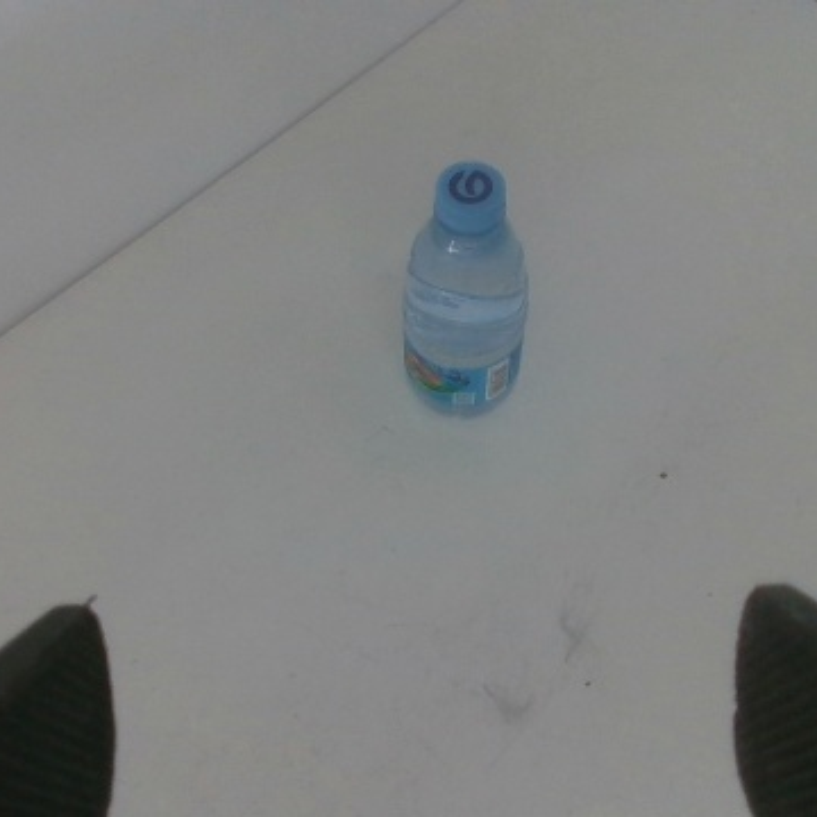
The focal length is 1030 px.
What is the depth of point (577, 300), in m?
0.624
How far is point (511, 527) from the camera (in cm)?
55.4
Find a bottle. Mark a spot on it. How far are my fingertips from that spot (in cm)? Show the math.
Where the fingertips would meet: pixel (421, 676), depth ≈ 11.9 cm
Bottle: pixel (466, 293), depth ≈ 48.7 cm
Ahead = object depth - fingertip depth = 48.7 - 11.9 = 36.8 cm
Right of the fingertips ≈ 3.4 cm
Down from the fingertips ≈ -8.6 cm
Total distance = √(ahead² + right² + down²) = √(36.8² + 3.4² + (-8.6)²) = 37.9 cm
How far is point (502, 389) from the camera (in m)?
0.569
